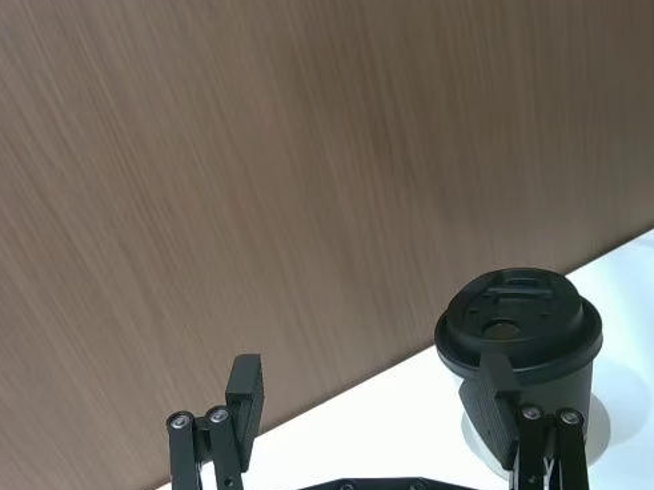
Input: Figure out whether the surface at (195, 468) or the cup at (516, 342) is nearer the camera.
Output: The surface at (195, 468).
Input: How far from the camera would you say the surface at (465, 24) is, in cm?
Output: 39.0cm.
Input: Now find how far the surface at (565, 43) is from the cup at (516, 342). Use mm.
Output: 295mm.
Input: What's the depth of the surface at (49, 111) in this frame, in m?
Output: 0.308m.
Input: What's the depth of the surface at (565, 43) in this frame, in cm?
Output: 42.8cm.
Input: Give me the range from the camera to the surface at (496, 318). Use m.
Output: 0.278m.
